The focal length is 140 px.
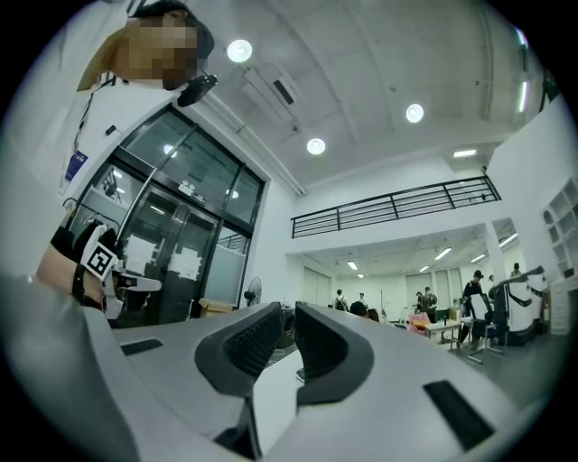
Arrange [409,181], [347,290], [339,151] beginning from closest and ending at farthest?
[409,181], [339,151], [347,290]

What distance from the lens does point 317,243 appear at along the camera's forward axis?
346.0 centimetres

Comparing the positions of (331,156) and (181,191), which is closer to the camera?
(181,191)

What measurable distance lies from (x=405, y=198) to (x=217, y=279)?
4.587 meters

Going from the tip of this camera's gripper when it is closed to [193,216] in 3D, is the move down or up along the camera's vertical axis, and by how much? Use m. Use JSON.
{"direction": "up", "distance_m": 0.421}

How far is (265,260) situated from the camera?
319.4 cm

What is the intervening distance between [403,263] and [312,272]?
3418 mm

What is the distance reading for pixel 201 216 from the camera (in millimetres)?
2362

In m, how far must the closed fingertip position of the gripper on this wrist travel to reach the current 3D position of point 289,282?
3.911

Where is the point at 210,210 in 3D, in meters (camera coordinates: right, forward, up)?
(-1.602, 2.476, 0.502)

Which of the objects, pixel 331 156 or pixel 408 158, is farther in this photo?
pixel 331 156

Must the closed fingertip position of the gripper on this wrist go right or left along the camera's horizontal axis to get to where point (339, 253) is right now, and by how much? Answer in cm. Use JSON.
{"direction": "right", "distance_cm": 138.1}

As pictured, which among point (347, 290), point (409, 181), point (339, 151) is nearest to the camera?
point (409, 181)

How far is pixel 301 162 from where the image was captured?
4.566 meters

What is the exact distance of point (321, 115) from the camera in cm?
307.1

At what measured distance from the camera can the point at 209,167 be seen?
105.62 inches

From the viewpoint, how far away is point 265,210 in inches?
138.29

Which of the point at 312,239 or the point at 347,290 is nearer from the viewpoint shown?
the point at 312,239

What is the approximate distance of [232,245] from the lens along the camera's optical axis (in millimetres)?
2948

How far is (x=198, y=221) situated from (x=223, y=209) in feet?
2.090

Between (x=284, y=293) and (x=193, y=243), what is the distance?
8.417 ft

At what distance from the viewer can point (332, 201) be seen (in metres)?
3.862

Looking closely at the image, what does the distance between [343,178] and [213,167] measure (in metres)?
3.747

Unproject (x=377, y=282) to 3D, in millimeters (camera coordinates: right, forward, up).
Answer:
(3882, 5338, -2128)

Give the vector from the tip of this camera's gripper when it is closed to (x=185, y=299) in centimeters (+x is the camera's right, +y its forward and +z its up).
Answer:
(-177.5, 173.4, -102.5)

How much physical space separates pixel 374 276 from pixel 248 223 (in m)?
5.805

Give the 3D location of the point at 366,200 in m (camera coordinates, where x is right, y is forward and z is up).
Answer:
(1.959, 3.206, 0.907)
